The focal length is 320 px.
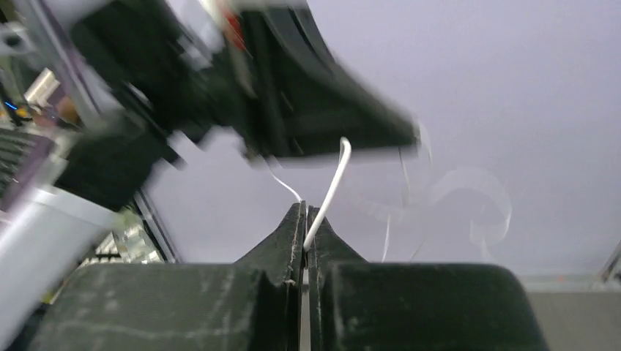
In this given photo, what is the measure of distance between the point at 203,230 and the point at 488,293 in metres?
0.766

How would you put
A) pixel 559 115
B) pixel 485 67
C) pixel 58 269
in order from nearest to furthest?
pixel 58 269 < pixel 485 67 < pixel 559 115

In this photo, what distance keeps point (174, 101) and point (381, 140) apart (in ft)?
0.507

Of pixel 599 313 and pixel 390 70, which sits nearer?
pixel 390 70

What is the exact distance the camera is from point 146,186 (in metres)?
0.246

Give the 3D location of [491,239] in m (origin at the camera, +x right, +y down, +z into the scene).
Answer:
(0.389, 0.137, 0.682)

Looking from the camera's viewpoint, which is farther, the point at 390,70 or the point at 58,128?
the point at 58,128

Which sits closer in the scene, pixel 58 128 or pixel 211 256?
pixel 58 128

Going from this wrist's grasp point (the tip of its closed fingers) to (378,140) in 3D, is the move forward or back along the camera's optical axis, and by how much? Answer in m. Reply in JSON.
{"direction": "forward", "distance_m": 0.042}

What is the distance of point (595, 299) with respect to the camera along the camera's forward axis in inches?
24.28

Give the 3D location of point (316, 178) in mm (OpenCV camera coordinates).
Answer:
(9, 3, 628)

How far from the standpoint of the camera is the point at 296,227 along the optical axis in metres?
0.110

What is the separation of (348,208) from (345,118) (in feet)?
1.603

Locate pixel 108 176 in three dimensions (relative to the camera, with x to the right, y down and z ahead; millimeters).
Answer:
(-149, 0, 230)

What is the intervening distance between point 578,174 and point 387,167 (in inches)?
13.65

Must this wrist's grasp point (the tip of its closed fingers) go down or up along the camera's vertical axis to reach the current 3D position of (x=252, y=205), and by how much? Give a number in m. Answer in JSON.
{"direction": "down", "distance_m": 0.045}

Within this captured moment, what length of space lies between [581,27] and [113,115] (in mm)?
593

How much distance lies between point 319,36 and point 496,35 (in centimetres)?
38.3

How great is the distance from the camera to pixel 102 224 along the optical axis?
24.7 centimetres

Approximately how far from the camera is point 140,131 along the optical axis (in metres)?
0.224

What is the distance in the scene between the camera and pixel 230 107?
21.4 centimetres

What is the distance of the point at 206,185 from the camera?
2.165ft

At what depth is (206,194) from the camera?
2.211 feet

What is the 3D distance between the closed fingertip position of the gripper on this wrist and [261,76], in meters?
0.089

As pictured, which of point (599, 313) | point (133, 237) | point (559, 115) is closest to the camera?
point (559, 115)

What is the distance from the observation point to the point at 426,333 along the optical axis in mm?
30

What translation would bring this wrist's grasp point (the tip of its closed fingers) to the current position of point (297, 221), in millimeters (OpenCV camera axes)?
(-2, 0, -33)
